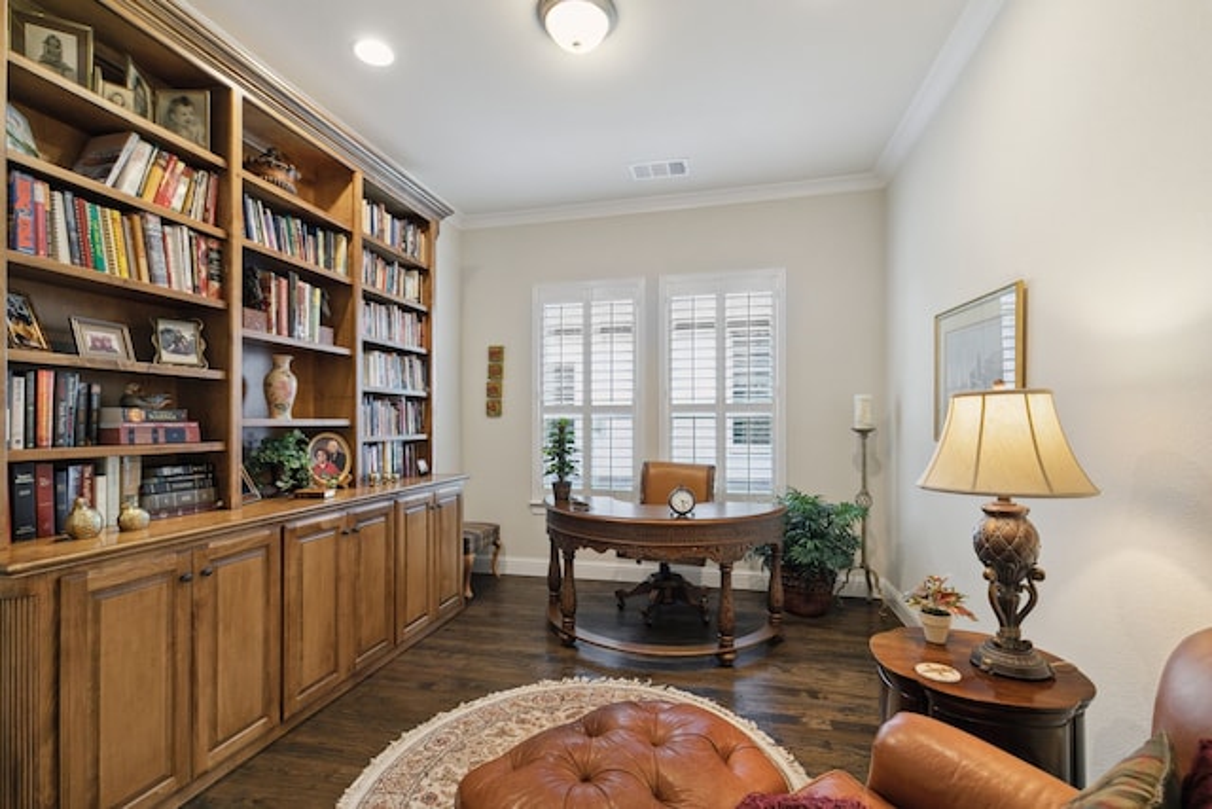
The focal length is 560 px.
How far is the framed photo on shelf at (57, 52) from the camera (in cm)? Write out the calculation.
Opposite edges: (12, 34), (93, 58)
Physical size ~ 27.9 cm
Size in the image = sqrt((93 - 12)**2 + (58 - 34)**2) = 84 px
Distance = focal length * physical size / size in the image = 560 * 27.9 / 84 = 186.0 cm
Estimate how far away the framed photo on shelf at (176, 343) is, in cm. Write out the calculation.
Opposite edges: (152, 342), (205, 342)
Physical size ~ 20.7 cm
Size in the image = 205 - 152 = 53 px
Distance = focal length * physical size / size in the image = 560 * 20.7 / 53 = 218.7 cm
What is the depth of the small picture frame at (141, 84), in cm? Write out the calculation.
Opposite edges: (130, 56), (149, 119)
Physical size ~ 24.8 cm
Size in the image = sqrt((149 - 130)**2 + (119 - 56)**2) = 66 px
Distance = focal length * physical size / size in the image = 560 * 24.8 / 66 = 210.4 cm
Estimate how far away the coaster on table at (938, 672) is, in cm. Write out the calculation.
Opposite edges: (914, 668), (962, 677)
Physical size ~ 12.9 cm
Size in the image = sqrt((962 - 914)**2 + (677 - 668)**2) = 49 px
Distance = focal length * physical size / size in the image = 560 * 12.9 / 49 = 147.4 cm
